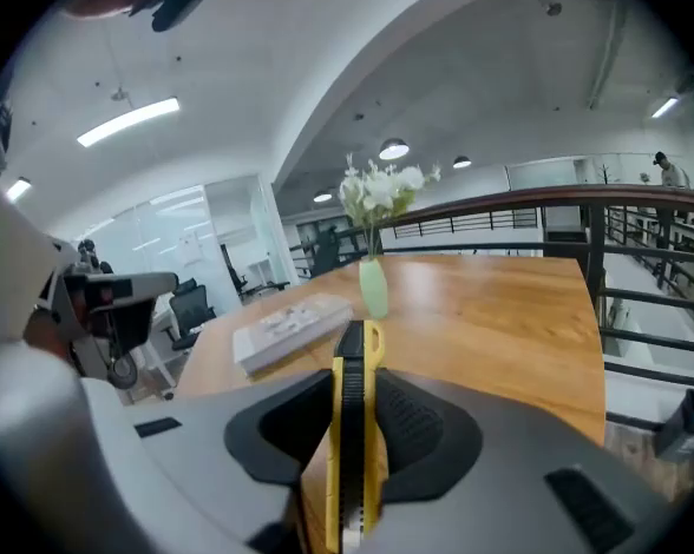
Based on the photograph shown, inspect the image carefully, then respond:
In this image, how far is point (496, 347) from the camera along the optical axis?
20.3 centimetres

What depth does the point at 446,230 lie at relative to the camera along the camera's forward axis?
673.8cm

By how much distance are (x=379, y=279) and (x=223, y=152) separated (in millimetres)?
3435

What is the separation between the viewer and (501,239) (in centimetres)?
486.0

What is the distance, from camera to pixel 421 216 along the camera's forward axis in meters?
0.970

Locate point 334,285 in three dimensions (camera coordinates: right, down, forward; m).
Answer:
(-0.053, 0.038, 0.758)

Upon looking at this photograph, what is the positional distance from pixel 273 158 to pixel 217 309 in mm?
2609

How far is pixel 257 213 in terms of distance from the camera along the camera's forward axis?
306.3cm

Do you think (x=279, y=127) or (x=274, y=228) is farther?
(x=274, y=228)

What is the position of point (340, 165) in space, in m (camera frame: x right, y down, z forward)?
(-0.236, -3.748, 5.479)

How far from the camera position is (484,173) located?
186.52 inches

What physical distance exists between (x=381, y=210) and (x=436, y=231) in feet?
26.494

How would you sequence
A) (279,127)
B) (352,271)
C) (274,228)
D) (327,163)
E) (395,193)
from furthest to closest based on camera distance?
(327,163) → (274,228) → (279,127) → (352,271) → (395,193)

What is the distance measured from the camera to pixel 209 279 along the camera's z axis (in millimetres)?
2385

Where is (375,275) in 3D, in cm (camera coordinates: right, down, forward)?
(5.7, -0.4, 34.8)

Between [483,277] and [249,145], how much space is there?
3.587 m

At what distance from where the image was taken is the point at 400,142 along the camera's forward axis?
245.7 cm

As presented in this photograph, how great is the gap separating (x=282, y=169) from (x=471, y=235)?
259.49 inches

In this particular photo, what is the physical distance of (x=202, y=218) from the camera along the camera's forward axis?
2.235 meters

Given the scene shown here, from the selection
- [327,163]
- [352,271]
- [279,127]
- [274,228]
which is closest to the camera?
[352,271]

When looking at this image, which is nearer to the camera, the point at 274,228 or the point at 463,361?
the point at 463,361

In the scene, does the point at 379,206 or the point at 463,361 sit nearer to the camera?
the point at 463,361

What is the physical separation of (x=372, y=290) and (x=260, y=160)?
332.6 centimetres
